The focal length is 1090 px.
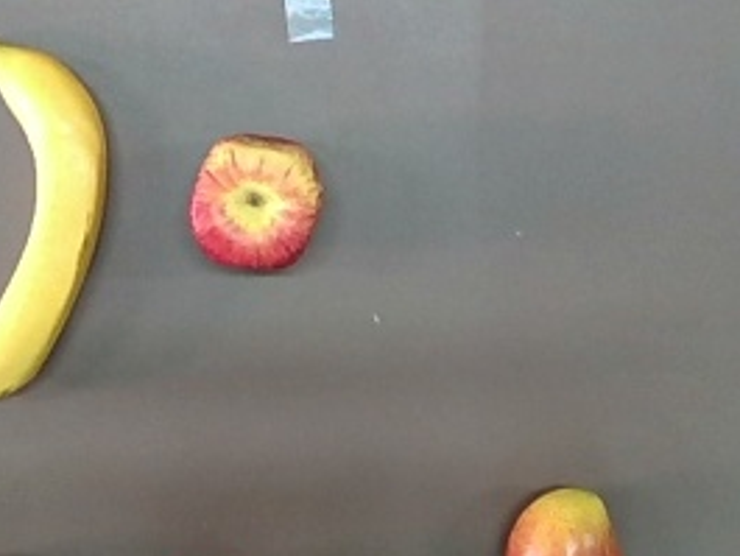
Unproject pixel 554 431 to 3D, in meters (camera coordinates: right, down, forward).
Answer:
(0.101, 0.084, 0.609)

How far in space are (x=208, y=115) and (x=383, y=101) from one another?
0.310 ft

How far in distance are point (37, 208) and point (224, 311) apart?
115 millimetres

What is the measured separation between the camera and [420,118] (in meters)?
0.581

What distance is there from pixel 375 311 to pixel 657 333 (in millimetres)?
155

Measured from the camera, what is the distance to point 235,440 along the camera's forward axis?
23.59 inches

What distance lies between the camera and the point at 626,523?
0.618m

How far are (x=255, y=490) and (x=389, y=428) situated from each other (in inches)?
3.22

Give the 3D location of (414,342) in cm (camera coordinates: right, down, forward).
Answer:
(2.4, 3.5, 59.8)

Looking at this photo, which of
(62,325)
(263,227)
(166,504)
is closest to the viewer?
(263,227)

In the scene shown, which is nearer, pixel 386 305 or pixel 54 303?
pixel 54 303

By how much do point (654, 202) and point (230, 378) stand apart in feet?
0.820

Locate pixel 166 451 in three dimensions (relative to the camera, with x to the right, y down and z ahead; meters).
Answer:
(-0.113, 0.095, 0.598)

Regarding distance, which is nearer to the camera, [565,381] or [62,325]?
[62,325]

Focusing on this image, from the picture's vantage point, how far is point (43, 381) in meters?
0.588

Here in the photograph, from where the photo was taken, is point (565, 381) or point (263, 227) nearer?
point (263, 227)

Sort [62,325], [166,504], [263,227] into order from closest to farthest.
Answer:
[263,227] → [62,325] → [166,504]

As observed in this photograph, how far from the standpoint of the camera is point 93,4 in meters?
0.562

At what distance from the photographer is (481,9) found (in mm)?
576

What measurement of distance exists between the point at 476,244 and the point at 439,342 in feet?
0.187

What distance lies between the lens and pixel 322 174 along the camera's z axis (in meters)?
0.582

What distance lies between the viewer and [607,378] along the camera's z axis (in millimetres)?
606

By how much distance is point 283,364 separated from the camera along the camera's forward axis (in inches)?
23.43
